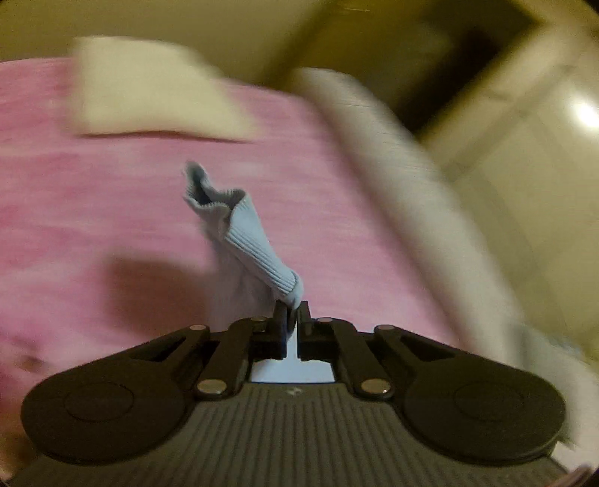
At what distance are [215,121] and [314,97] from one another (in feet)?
1.51

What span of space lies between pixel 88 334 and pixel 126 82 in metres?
0.36

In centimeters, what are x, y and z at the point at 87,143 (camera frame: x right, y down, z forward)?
(-26.4, -12.6, 26.4)

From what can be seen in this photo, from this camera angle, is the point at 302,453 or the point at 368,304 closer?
the point at 302,453

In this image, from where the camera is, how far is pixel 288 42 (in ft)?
4.50

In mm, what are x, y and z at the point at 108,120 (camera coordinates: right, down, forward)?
(-250, -165, 284)

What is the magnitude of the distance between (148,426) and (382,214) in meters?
0.68

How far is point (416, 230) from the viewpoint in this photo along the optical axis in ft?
2.02

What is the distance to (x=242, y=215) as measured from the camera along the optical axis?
13.4 cm

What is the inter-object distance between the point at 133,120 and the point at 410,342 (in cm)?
40.3

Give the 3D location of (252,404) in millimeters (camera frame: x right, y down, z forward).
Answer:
(-10, 37, 55)

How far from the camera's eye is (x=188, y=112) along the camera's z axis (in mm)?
382

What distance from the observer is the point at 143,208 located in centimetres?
28.7

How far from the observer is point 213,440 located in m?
0.04

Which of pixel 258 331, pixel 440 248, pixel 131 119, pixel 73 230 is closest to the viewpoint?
pixel 258 331

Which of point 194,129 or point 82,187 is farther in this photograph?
point 194,129

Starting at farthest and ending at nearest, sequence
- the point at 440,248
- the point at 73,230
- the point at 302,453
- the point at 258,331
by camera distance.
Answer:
the point at 440,248 > the point at 73,230 > the point at 258,331 > the point at 302,453

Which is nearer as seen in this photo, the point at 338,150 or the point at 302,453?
the point at 302,453

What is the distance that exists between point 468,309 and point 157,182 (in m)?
0.68

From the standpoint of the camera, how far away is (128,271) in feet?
0.79

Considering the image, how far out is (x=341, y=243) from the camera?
50.1cm

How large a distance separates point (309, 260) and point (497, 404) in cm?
37.9

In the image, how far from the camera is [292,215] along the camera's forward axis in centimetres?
46.2
